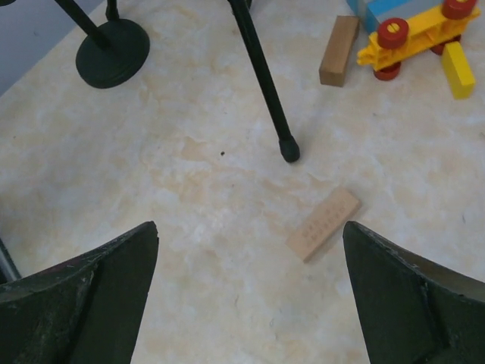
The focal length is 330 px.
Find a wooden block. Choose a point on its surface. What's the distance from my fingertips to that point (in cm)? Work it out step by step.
Where the fingertips would meet: at (250, 229), depth ~ 14.9 cm
Wooden block: at (323, 224), depth ~ 29.9 cm
Ahead = object depth - fingertip depth = 29.9 - 14.9 = 15.0 cm
Right of the fingertips ~ 6.2 cm
Down from the fingertips ~ 1.7 cm
Straight-line distance = sqrt(ahead**2 + right**2 + down**2) = sqrt(15.0**2 + 6.2**2 + 1.7**2) = 16.3 cm
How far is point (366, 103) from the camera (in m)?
0.343
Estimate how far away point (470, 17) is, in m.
0.306
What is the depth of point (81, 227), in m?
0.377
